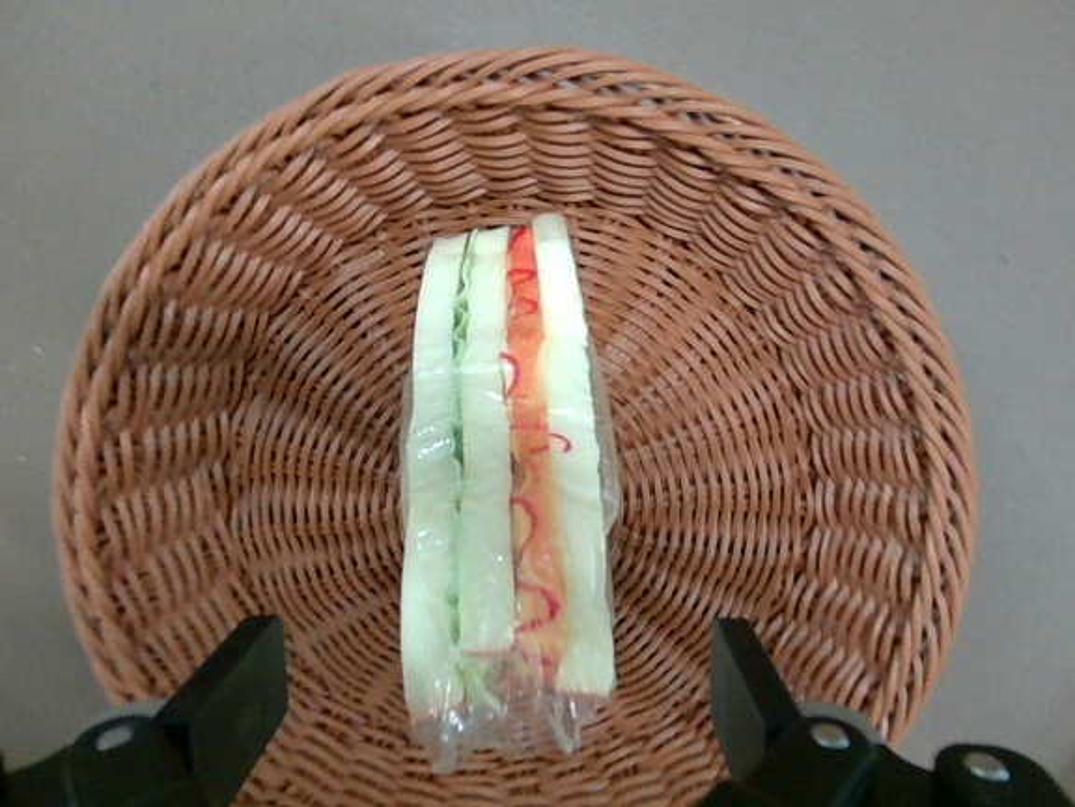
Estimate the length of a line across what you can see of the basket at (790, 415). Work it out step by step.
True span ≈ 28.3 cm
Edge pixels: (58, 442), (969, 442)
Span in the image = 969 − 58 = 911 px
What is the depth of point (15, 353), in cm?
27.6
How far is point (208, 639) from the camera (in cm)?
26.2
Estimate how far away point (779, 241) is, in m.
0.227
